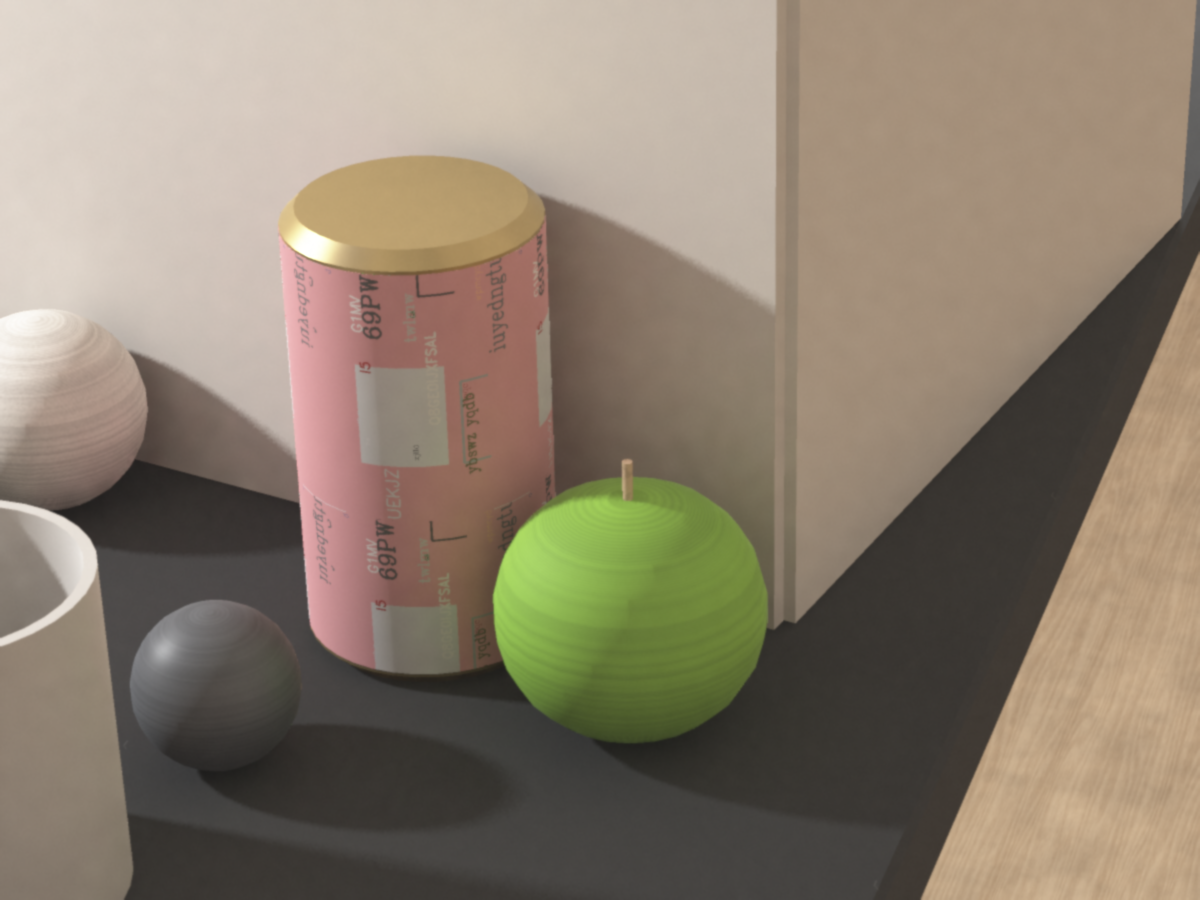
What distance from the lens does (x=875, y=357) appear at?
0.815 metres

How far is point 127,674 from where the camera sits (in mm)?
792

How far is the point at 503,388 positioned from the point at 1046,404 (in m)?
0.227

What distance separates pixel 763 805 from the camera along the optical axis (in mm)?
733

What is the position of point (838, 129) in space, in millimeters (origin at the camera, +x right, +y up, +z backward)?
(59, 80, -760)

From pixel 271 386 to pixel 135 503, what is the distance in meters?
0.055

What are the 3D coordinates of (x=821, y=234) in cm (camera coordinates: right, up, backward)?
(5.6, 5.4, -76.5)

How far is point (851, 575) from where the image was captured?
2.715 ft

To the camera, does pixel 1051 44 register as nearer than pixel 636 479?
No

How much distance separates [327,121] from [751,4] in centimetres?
13.6

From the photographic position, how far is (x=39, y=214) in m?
0.872

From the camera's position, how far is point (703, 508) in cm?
74.3

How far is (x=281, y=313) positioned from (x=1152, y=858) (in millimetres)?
1248

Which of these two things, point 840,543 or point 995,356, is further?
point 995,356

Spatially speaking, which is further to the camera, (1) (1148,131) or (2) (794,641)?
(1) (1148,131)

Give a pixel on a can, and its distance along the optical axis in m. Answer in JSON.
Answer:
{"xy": [416, 403], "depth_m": 0.742}

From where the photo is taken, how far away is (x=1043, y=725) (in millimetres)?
2108

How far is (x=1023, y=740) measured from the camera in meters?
2.092
